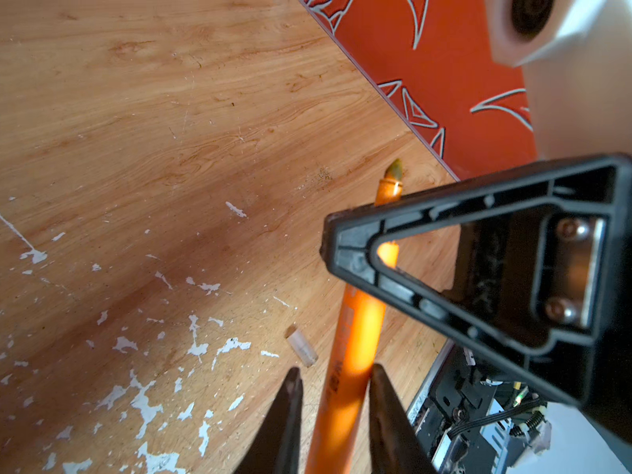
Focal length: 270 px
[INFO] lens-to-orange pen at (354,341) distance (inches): 3
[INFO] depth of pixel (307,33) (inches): 20
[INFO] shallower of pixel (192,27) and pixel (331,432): pixel (331,432)
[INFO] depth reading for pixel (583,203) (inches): 3
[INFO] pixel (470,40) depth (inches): 17
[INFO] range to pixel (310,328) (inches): 12
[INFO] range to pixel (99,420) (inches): 9
